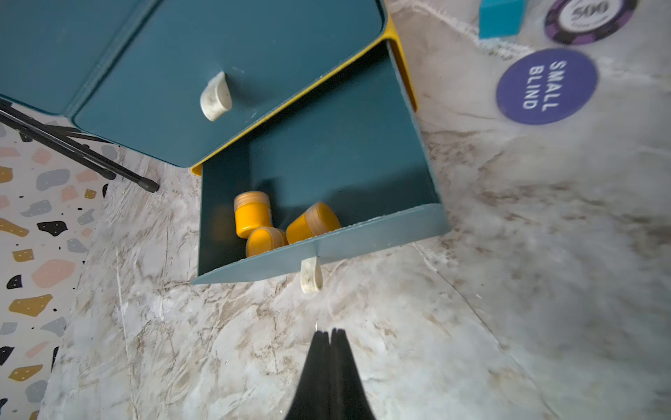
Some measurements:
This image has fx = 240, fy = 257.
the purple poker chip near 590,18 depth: 5.6 in.
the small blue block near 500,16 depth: 6.2 in.
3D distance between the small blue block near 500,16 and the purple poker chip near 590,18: 1.9 in.
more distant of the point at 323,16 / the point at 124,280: The point at 124,280.
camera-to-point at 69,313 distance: 21.0 in.
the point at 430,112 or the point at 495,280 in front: The point at 495,280.
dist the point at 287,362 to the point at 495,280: 6.6 in.
